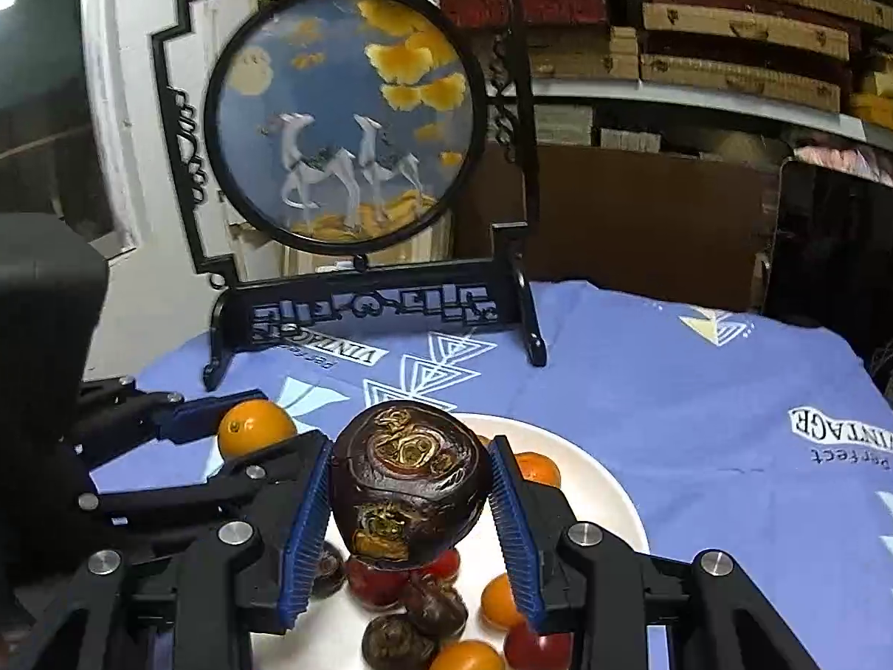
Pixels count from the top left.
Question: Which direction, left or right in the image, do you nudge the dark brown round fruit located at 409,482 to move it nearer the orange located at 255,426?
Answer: Left.

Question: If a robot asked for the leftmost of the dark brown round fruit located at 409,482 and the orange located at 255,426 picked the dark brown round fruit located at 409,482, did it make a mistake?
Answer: Yes.

